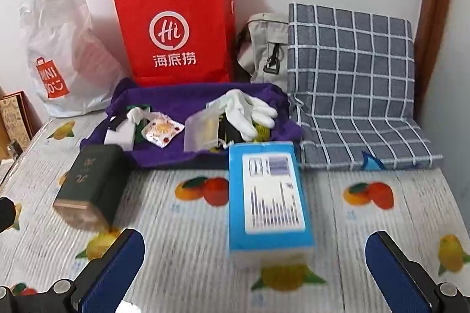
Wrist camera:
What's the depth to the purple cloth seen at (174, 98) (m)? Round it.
0.53m.

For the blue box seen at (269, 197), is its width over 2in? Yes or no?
Yes.

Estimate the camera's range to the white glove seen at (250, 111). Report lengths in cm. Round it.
42cm.

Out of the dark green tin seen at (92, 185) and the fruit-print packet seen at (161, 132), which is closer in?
The dark green tin.

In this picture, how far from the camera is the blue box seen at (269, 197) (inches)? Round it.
12in.

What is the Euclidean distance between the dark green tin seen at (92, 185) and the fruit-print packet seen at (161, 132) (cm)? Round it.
18cm.

